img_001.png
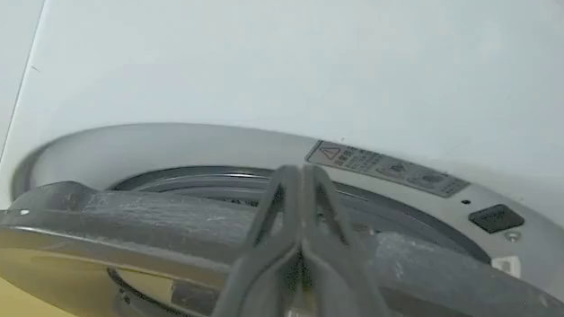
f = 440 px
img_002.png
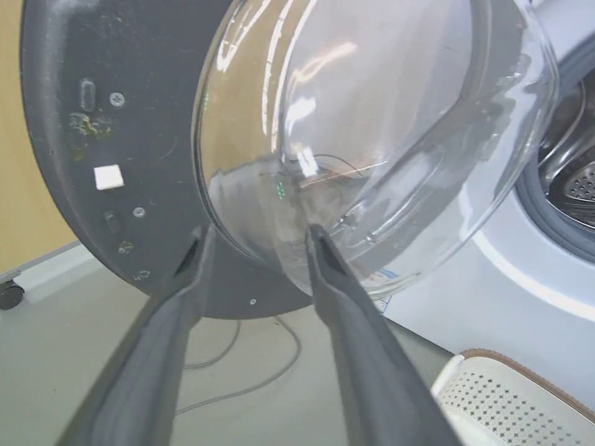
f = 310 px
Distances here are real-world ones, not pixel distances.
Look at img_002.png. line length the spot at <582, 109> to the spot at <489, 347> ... 419 millimeters
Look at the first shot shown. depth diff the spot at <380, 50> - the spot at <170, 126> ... -64 millimeters
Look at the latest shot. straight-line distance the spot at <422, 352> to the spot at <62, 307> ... 837 millimeters
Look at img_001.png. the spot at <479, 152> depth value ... 186 millimeters
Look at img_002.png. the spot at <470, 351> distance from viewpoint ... 501 millimeters
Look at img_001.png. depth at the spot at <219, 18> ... 161 millimeters
